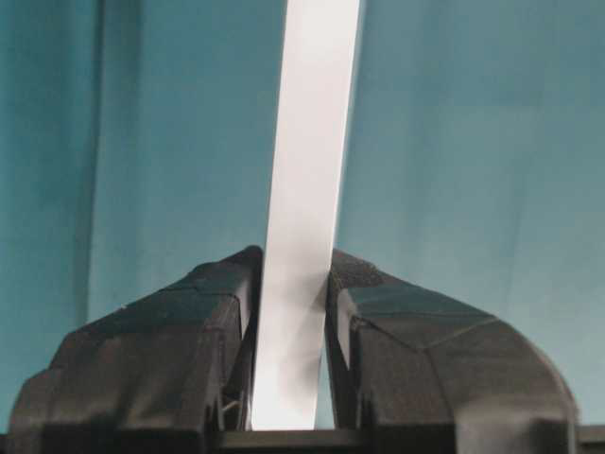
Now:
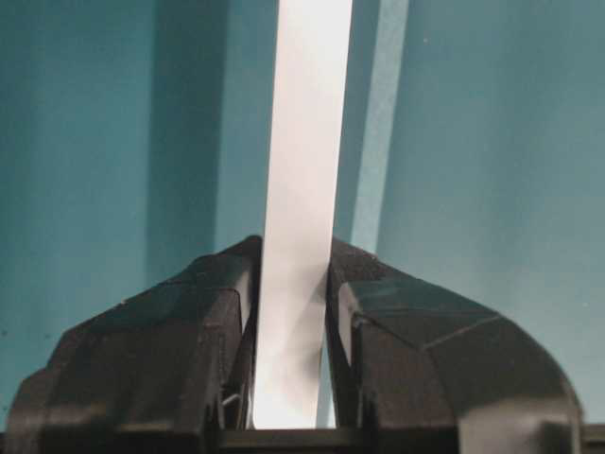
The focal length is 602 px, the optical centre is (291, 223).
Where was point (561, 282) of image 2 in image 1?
[452, 255]
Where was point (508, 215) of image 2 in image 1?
[418, 214]
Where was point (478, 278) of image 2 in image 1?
[402, 252]
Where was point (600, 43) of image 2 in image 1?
[466, 116]
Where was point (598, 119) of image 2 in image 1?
[468, 159]
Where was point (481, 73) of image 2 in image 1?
[399, 132]
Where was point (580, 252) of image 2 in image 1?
[463, 237]
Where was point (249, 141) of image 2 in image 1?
[267, 170]
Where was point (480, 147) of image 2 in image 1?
[401, 174]
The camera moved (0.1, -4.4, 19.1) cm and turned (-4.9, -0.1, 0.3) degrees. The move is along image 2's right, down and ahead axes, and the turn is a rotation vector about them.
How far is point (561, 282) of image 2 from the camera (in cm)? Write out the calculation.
Same point in image 1: (452, 255)
Lens distortion: small
With the camera's turn undone = (452, 255) rotated by (4.9, 0.1, -0.3) degrees = (453, 203)
Parallax in x = 453 - 561 = -108 px
Pixels from centre = 453 - 291 = 162 px
Depth = (focal length · move right - pixels from centre · move ahead) / parallax = (602 · 0.1 - 162 · 19.1) / (-108) = (60.2 - 3094.2) / (-108) = -3034 / (-108) = 28.1 cm
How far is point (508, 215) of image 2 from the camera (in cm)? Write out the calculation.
Same point in image 1: (418, 214)
Lens distortion: small
With the camera's turn undone = (418, 214) rotated by (4.9, 0.1, -0.3) degrees = (420, 162)
Parallax in x = 420 - 508 = -88 px
Pixels from centre = 420 - 291 = 129 px
Depth = (focal length · move right - pixels from centre · move ahead) / parallax = (602 · 0.1 - 129 · 19.1) / (-88) = (60.2 - 2463.9) / (-88) = -2403.7 / (-88) = 27.3 cm
